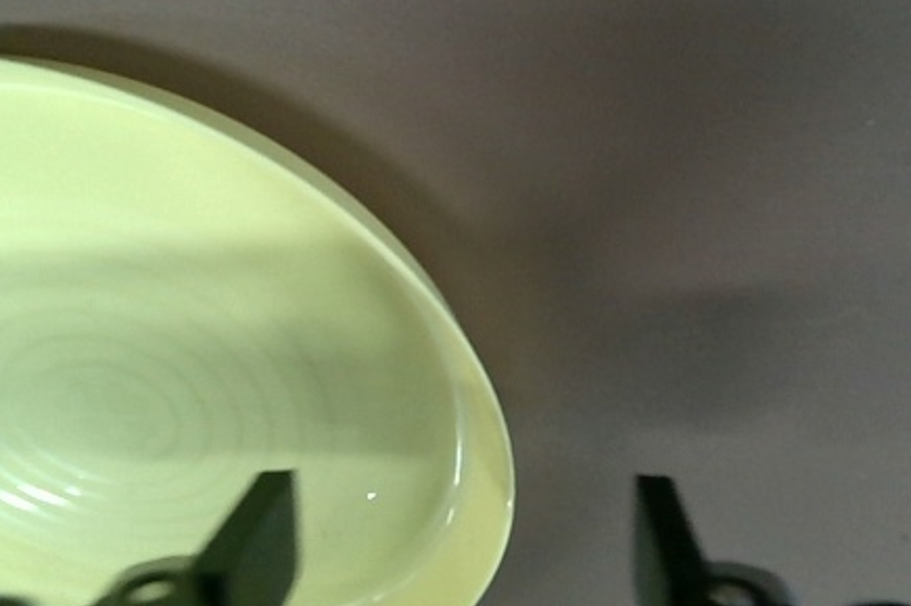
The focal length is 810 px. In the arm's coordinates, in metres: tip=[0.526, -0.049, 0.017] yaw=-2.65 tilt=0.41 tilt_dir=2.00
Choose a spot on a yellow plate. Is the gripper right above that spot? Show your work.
Yellow plate: pixel (122, 308)
Where the gripper would land: (474, 453)
Error right in the picture ~ -0.070 m
Error up in the picture ~ 0.036 m
Picture right, in the arm's axes = (cos(yaw), sin(yaw)) = (cos(-2.65), sin(-2.65)) = (-0.882, -0.472)
Picture up, in the arm's axes = (-sin(yaw), cos(yaw)) = (0.472, -0.882)
Move = error right * picture right + error up * picture up = -0.070 * (-0.882, -0.472) + 0.036 * (0.472, -0.882) = (0.079, 0.001) m
Goal = tip + move = (0.526, -0.049) + (0.079, 0.001) = (0.605, -0.048) m
Length of the move = sqrt(0.079**2 + 0.001**2) = 0.079 m
Lined up (within 0.02 m)? 0.079 >= 0.02, so no
